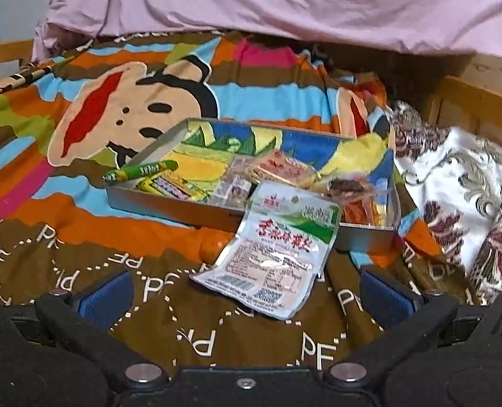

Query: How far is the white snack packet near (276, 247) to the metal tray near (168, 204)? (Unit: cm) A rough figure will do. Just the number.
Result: 14
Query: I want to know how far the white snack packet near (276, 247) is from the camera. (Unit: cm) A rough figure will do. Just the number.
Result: 33
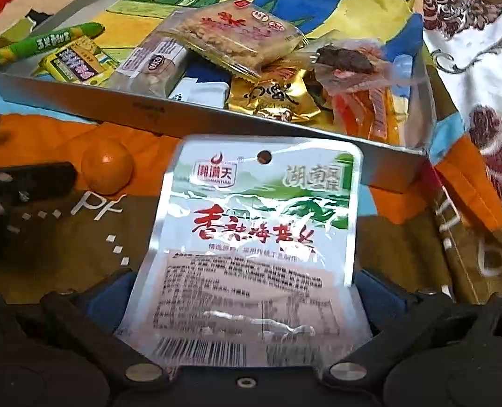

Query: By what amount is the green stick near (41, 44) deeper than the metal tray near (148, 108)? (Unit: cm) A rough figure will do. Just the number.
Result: 5
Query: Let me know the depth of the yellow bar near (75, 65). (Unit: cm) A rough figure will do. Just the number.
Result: 25
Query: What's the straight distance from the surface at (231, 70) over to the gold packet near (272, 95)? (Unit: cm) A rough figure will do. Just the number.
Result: 4
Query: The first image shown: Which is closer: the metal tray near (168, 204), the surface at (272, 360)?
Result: surface at (272, 360)
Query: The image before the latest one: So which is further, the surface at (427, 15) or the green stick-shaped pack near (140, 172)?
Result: surface at (427, 15)
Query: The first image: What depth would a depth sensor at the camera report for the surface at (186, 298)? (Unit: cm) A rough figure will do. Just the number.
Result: 28
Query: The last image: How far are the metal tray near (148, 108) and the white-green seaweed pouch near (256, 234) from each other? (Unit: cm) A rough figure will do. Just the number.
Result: 11
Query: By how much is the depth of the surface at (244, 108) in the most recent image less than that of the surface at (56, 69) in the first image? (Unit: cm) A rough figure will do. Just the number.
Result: 47
